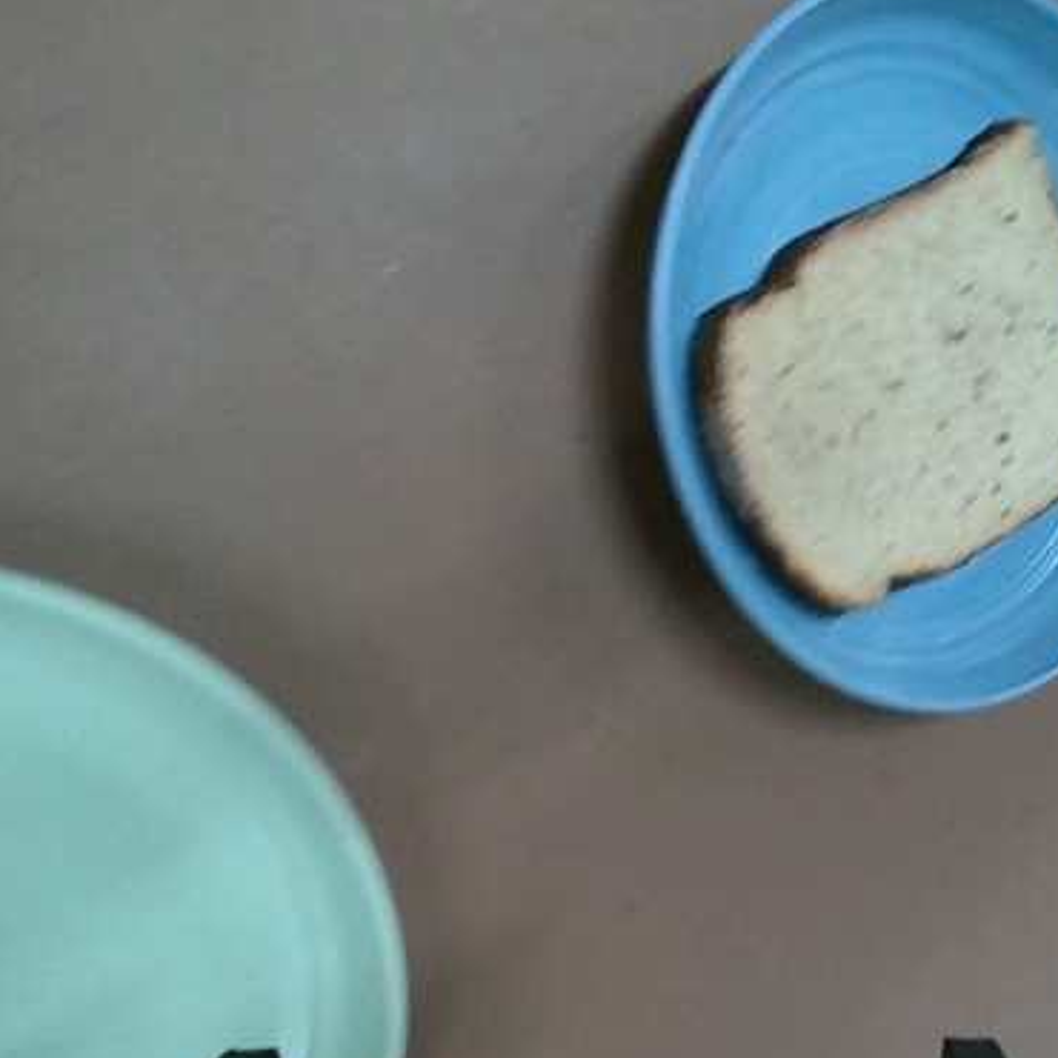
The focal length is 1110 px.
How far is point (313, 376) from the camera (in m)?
0.242
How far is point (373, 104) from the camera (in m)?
0.242
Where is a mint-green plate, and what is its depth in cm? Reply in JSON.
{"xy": [67, 873], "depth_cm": 22.1}
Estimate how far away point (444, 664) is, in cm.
26.4
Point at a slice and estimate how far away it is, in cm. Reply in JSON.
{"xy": [905, 393], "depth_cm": 29.9}
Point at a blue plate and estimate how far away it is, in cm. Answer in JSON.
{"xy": [862, 92], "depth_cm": 29.4}
